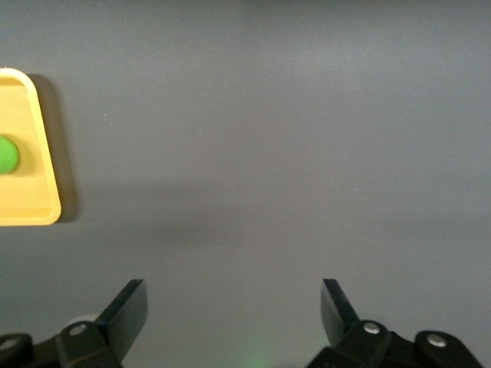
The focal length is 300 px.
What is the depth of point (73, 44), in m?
0.473
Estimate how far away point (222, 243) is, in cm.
55.7
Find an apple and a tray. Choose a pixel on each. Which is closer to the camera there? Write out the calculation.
Apple: at (6, 156), depth: about 48.6 cm
Tray: at (31, 211), depth: about 53.8 cm
Comparison: 48.6 < 53.8
Answer: apple
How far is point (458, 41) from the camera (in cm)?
46.2
